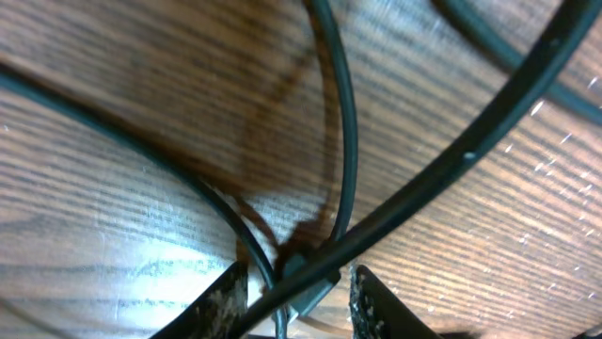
Not the pixel distance, the real one: how far is the surface at (492,18) from the surface at (500,189)? Answer: about 5.0 centimetres
Is the surface at (492,18) nearer the camera than the surface at (431,212) is? (Y/N) Answer: Y
Estimate the distance that separates the surface at (431,212) and the surface at (23,234). Answer: about 11.5 centimetres
Checking: how far is the surface at (23,234) from my camera right now? Answer: about 8.2 centimetres
How far does the surface at (80,322) lie from the point of view of this shot? Answer: about 9.9 centimetres
Distance from camera to the surface at (164,194): does it exceed 20 centimetres? (Y/N) Answer: N
Give me the range from the camera to the surface at (584,137). Answer: about 8.7 centimetres
